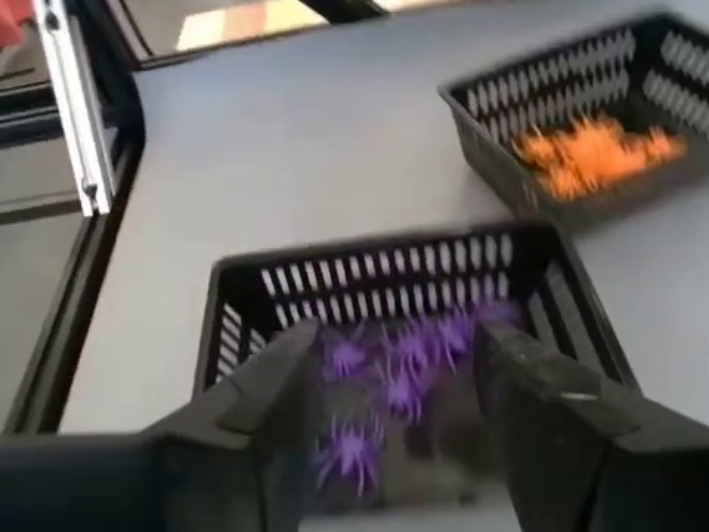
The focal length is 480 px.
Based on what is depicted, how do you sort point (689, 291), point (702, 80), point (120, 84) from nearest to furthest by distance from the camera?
point (689, 291) < point (702, 80) < point (120, 84)

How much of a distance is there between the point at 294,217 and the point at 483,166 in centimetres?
11.9

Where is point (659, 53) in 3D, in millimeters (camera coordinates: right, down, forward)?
(187, -130, 293)

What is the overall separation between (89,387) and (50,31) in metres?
0.242

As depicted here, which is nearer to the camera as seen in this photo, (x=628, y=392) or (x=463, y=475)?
(x=628, y=392)

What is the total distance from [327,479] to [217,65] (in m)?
0.352

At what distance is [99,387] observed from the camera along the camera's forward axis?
0.249 meters

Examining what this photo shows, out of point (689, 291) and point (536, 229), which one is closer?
point (536, 229)

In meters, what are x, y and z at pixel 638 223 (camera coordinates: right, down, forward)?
(0.157, -0.023, 0.265)

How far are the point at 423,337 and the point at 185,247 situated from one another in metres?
0.162

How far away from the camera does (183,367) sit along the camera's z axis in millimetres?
251

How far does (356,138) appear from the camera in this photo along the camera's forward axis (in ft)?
1.118

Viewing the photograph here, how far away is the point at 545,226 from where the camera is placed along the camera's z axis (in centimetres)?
20.5

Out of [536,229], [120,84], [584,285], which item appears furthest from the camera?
[120,84]

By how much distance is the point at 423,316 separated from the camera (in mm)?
241

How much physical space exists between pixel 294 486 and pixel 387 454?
13.7 cm

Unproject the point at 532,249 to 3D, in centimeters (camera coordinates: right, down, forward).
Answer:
(7.9, -0.8, 21.5)

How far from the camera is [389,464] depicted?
0.205m

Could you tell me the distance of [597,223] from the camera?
0.262 m

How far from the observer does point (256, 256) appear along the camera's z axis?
21.7 centimetres

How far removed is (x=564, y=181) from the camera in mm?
276

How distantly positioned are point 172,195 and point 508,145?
0.228 metres

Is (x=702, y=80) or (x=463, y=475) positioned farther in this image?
(x=702, y=80)
